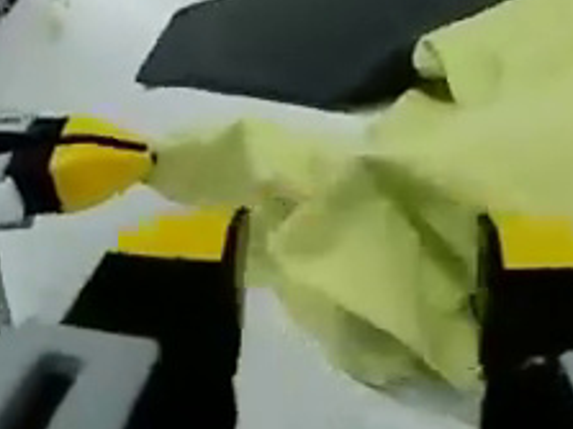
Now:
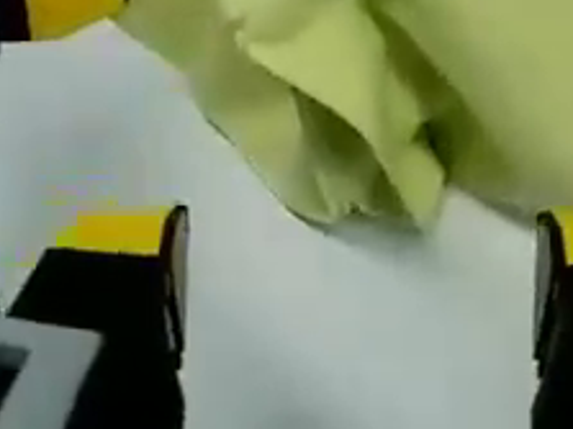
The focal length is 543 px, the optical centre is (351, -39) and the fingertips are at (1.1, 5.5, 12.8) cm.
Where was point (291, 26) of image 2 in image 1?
[325, 241]
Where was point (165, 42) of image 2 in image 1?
[199, 199]
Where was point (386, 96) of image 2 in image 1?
[424, 285]
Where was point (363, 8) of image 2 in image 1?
[396, 211]
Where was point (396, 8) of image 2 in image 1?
[428, 212]
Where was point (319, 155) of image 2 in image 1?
[362, 341]
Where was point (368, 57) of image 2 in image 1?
[404, 259]
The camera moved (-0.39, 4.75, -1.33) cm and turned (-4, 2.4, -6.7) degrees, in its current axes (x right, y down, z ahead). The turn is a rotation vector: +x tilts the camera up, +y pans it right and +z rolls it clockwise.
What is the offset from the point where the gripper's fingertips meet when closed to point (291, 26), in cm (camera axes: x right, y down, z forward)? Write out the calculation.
Same point in image 1: (325, 241)
Lens distortion: too large to triangulate
Depth by eye ~ 16.0 cm
Right of the camera = (x - centre x) * depth / focal length = (291 - 351) * 16.0 / 543 = -1.8 cm
Down from the camera = (y - centre y) * depth / focal length = (26 - (-39)) * 16.0 / 543 = 1.9 cm
From the fingertips = (right, down, depth) - fingertips = (-1.8, 1.9, 16.0) - (1.1, 5.5, 12.8) = (-2.9, -3.6, 3.2) cm
Between the fingers? no
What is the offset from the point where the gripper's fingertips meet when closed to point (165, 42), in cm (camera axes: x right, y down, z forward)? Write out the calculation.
Same point in image 1: (199, 199)
Lens distortion: too large to triangulate
Depth by eye ~ 24.0 cm
Right of the camera ~ -8.7 cm
Down from the camera ~ 3.8 cm
From the fingertips = (right, down, depth) - fingertips = (-8.7, 3.8, 24.0) - (1.1, 5.5, 12.8) = (-9.8, -1.7, 11.2) cm
Between the fingers? no
